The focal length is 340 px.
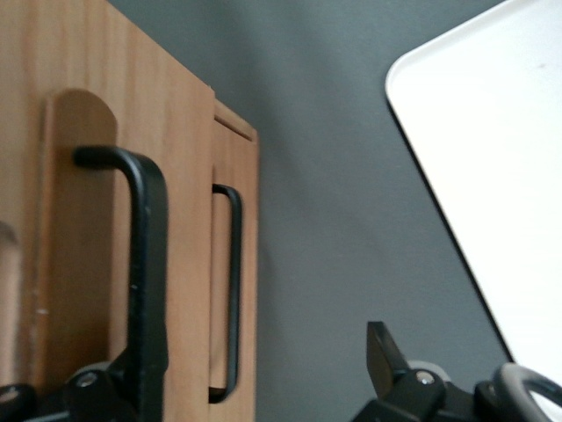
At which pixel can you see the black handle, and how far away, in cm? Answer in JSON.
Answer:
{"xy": [145, 273], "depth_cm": 11.7}

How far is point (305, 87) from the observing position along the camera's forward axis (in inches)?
14.93

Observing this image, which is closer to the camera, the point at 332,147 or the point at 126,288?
the point at 126,288

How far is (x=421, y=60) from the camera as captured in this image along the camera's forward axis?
344 millimetres

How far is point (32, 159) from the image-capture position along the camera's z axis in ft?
0.410

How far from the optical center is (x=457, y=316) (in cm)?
32.9

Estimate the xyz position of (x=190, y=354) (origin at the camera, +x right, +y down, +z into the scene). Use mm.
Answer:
(-60, 92, 215)

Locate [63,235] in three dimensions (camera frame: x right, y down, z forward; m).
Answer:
(-0.086, 0.009, 0.130)

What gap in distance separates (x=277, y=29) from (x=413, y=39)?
0.494 ft

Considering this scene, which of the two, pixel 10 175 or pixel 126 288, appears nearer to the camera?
pixel 10 175

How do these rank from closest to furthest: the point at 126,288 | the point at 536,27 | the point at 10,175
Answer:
the point at 10,175
the point at 126,288
the point at 536,27

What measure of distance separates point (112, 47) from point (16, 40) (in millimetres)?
45

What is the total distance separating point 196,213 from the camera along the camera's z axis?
0.226m

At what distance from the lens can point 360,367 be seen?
0.354 m

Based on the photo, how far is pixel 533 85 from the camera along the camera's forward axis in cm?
31.5

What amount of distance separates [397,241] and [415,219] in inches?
1.14

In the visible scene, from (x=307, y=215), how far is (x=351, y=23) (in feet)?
0.706

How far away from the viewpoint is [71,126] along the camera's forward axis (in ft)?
0.449
